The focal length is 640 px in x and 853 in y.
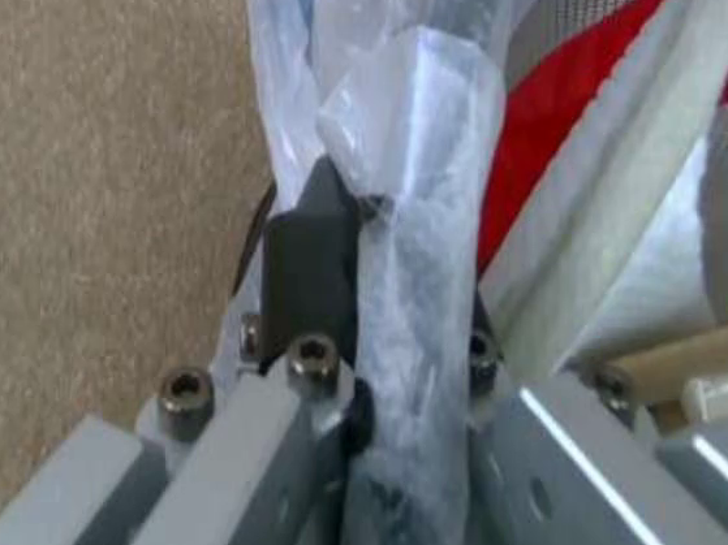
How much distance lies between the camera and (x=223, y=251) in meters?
0.407

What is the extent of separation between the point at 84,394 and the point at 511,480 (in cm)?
33.0

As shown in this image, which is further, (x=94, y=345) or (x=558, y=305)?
(x=94, y=345)

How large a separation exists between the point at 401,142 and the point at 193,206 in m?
0.317

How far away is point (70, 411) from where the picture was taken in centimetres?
36.4

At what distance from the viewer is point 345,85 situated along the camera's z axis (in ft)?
0.438

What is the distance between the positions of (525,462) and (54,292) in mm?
350

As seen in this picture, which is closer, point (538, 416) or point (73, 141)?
point (538, 416)

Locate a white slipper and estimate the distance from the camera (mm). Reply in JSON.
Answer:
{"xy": [628, 173], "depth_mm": 134}

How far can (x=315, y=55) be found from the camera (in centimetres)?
14.8

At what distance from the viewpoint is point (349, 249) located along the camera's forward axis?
0.117 metres

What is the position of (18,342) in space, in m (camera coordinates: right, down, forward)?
(-0.207, 0.032, 0.362)

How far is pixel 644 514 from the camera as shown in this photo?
7.8 centimetres

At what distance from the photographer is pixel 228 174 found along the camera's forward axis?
41.6 centimetres

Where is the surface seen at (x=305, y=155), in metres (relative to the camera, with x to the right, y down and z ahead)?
(-0.014, -0.021, 0.152)

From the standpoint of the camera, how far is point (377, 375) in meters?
0.106

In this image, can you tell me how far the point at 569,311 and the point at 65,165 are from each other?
34.8 cm
